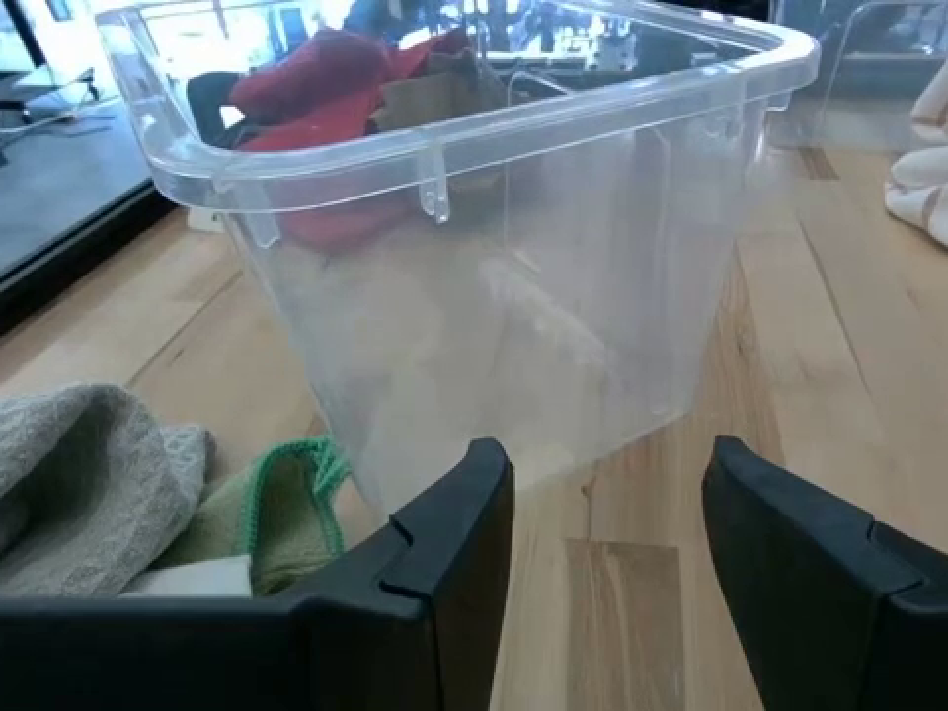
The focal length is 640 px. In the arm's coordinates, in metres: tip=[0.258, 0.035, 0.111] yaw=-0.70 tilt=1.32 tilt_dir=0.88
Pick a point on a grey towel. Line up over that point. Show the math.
Grey towel: at (30, 465)
Going straight down, the gripper lands: below the image
Gap right in the image ~ -0.154 m
Gap up in the image ~ 0.048 m
Image right, in the arm's axes = (cos(yaw), sin(yaw)) = (cos(-0.70), sin(-0.70)) = (0.765, -0.644)
Image up, in the arm's axes = (-sin(yaw), cos(yaw)) = (0.644, 0.765)
Move = gap right * image right + gap up * image up = -0.154 * (0.765, -0.644) + 0.048 * (0.644, 0.765) = (-0.087, 0.136) m
Target = tip + move = (0.258, 0.035) + (-0.087, 0.136) = (0.171, 0.171) m
Distance to move = sqrt((-0.087)**2 + 0.136**2) = 0.161 m
Lined up already (within 0.02 m)? 0.161 >= 0.02, so no
